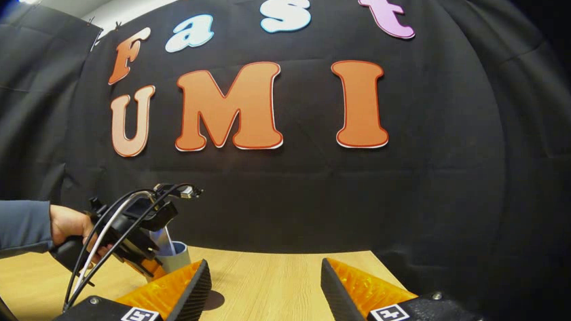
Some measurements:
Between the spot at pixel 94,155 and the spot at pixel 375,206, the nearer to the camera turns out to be the spot at pixel 375,206.
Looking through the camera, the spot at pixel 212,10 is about 656mm away.
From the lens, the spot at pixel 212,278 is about 450mm away.
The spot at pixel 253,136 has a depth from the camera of 630mm.
